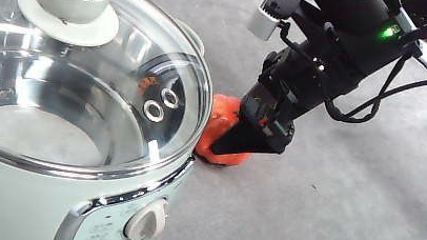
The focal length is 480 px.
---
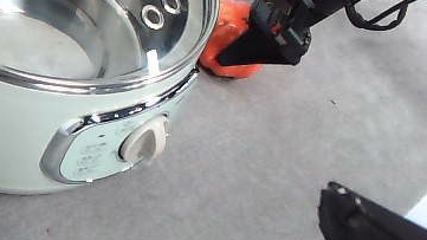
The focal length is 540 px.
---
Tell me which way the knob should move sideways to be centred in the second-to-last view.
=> right
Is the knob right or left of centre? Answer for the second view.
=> left
